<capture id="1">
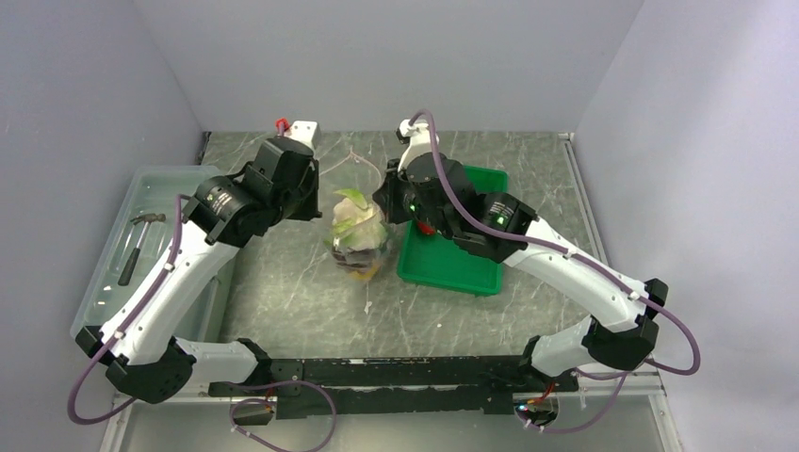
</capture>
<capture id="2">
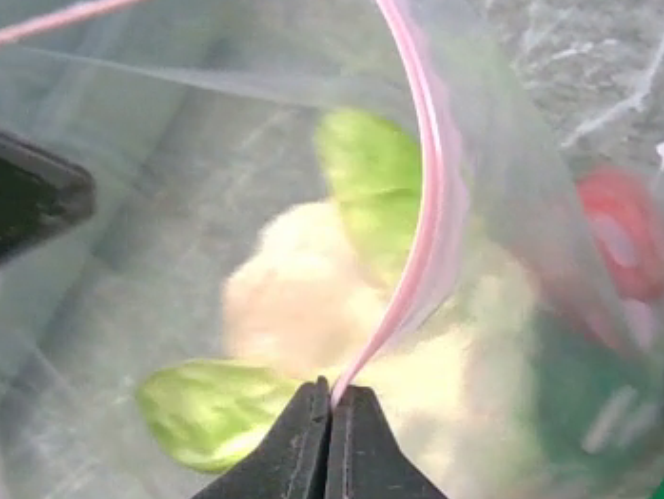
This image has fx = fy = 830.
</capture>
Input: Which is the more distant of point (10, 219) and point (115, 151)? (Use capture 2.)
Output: point (115, 151)
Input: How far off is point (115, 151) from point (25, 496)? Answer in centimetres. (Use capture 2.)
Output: 25.3 centimetres
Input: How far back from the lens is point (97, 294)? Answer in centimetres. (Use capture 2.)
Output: 61.7 centimetres
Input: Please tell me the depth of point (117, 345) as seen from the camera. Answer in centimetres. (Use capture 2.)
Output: 59.7 centimetres
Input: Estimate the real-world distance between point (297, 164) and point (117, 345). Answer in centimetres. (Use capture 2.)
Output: 18.3 centimetres
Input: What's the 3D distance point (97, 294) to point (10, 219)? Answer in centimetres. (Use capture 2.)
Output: 41.5 centimetres
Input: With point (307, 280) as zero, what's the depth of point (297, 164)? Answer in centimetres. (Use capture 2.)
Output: 35.5 centimetres
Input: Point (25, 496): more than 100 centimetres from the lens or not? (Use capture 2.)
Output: no
